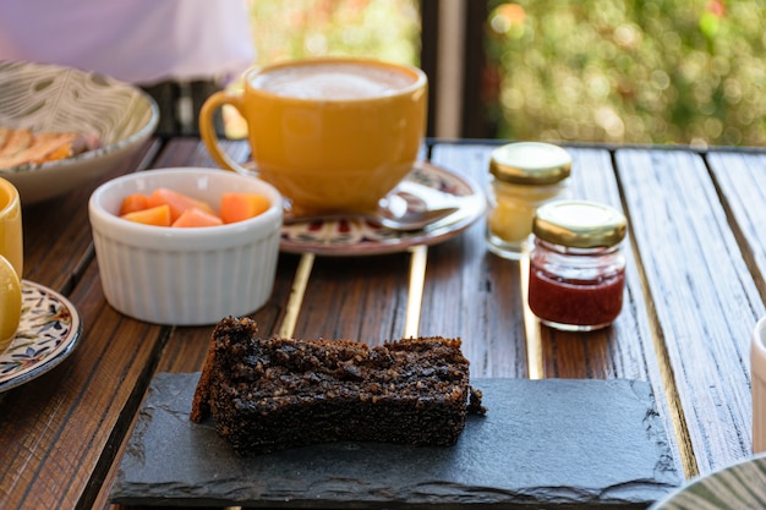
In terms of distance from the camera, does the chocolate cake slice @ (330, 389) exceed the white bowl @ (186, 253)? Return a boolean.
false
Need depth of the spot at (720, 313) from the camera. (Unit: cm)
81.1 centimetres
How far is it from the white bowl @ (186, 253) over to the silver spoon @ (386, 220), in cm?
14.5 centimetres
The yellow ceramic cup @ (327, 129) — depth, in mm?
867 millimetres
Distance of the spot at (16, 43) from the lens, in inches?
44.7 inches
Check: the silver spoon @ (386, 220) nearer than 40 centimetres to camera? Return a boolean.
false
